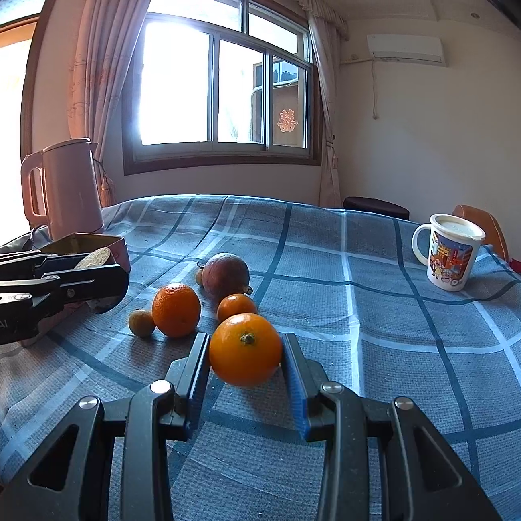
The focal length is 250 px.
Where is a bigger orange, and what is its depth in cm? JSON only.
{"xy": [246, 348], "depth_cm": 9.8}
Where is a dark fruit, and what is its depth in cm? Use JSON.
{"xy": [226, 273], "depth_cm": 23.7}
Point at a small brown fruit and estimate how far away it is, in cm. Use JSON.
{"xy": [141, 324], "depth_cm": 19.9}
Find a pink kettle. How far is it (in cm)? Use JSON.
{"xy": [65, 165], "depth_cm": 37.1}
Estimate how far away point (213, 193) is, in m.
1.506
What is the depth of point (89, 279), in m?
0.116
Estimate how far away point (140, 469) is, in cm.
4.3
